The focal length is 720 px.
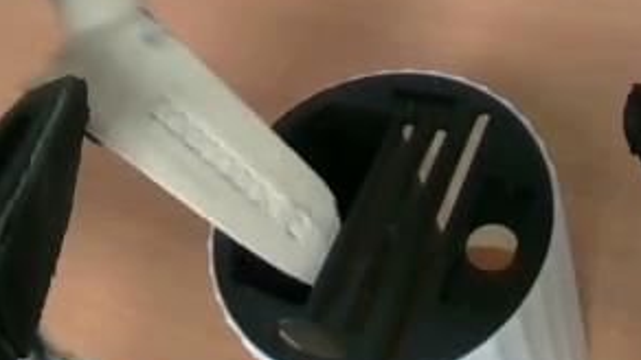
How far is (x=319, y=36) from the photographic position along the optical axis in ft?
2.176

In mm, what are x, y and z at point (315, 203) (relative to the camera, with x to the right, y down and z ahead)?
(-2, 9, 306)

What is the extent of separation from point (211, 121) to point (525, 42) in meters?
0.377

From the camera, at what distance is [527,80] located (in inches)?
21.70

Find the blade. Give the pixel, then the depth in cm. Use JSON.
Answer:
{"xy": [196, 139], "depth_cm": 26.7}

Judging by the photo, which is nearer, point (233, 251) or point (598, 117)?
point (233, 251)

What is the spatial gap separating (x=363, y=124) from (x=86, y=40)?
13.8 centimetres

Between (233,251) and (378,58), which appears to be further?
(378,58)

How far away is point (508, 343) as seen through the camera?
0.287m

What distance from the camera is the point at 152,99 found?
0.257m

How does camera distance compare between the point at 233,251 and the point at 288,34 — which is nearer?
the point at 233,251

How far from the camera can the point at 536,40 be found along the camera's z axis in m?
0.571

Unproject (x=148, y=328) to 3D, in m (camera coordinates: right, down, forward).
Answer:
(-0.130, 0.111, 0.550)

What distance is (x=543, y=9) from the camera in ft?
1.920

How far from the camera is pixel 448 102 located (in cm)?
32.9

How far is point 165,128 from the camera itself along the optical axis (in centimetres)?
26.0

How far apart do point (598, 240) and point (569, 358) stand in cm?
13.3

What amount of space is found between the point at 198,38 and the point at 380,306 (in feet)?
1.629
